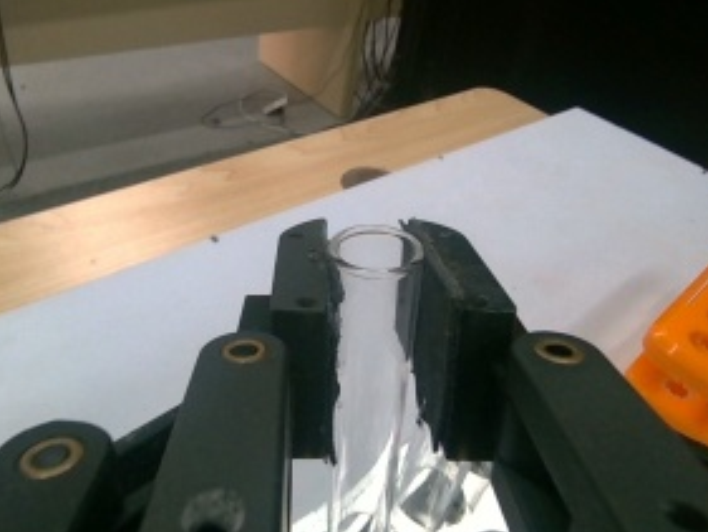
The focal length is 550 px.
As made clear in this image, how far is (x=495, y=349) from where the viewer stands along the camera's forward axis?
7.9cm

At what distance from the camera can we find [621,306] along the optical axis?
33.3 centimetres

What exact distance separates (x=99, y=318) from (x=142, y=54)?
85.41 inches

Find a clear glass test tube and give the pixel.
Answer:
[371,336]

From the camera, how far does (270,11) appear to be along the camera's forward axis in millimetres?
1556

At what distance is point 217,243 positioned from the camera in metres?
0.320

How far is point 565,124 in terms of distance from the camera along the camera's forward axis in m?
0.508

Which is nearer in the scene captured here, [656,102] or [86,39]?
[656,102]

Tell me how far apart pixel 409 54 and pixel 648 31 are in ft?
1.726

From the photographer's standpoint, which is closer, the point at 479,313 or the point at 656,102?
the point at 479,313

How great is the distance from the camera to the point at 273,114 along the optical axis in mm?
1867

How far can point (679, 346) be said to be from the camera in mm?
243

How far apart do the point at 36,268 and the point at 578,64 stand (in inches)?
46.41

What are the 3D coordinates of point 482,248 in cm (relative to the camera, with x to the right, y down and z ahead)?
(8.1, -1.1, 35.5)

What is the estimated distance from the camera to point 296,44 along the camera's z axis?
1954mm

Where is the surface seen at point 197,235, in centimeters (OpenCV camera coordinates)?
(-10.3, -2.0, 35.3)

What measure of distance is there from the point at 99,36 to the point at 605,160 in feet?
4.203

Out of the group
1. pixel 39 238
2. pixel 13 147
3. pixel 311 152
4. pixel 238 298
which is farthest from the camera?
pixel 13 147
